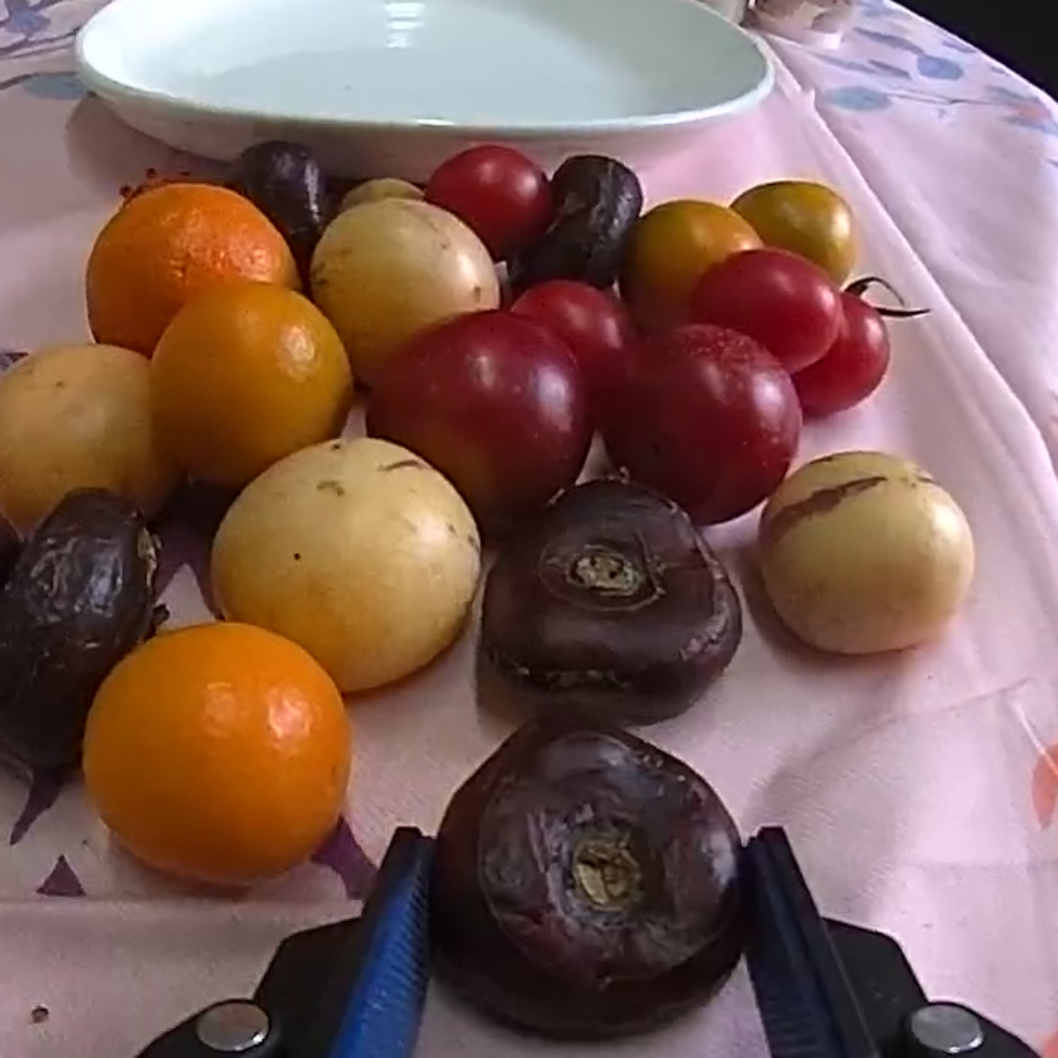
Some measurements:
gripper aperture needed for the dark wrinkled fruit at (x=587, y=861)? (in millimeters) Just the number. 38
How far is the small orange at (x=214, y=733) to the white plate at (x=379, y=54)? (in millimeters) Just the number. 322
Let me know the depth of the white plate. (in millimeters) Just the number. 314
